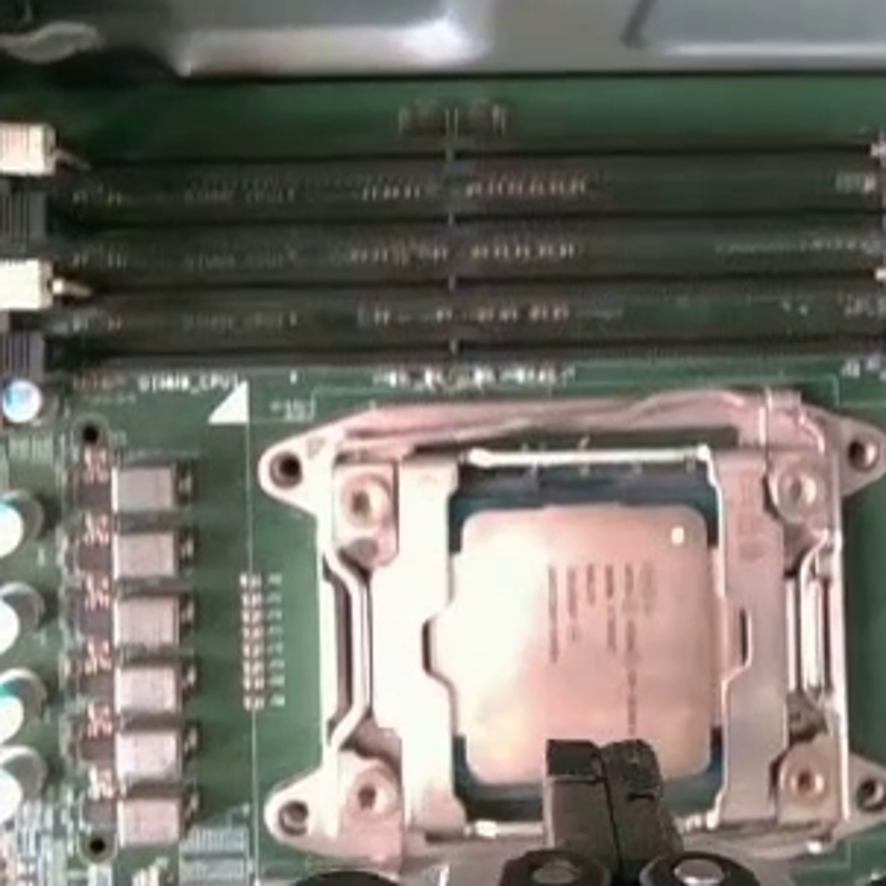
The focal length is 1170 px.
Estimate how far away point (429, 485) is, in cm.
18.2
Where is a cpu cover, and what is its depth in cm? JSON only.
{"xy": [770, 602], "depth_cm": 18.4}
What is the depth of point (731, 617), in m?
0.184
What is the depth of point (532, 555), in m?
0.181
